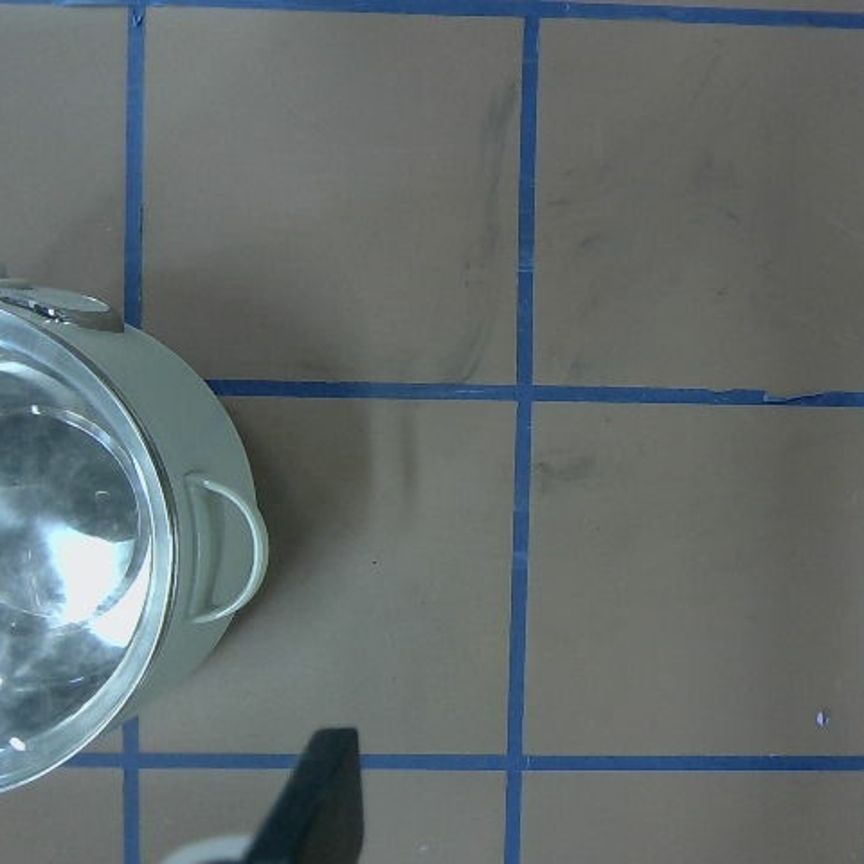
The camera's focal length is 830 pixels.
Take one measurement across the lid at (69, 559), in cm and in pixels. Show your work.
True size: about 18.9 cm
Edges: (69, 346), (69, 755)
Size in the image = 755 - 346 = 409 px
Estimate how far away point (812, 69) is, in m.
0.523
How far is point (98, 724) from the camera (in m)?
0.388
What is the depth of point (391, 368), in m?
0.522
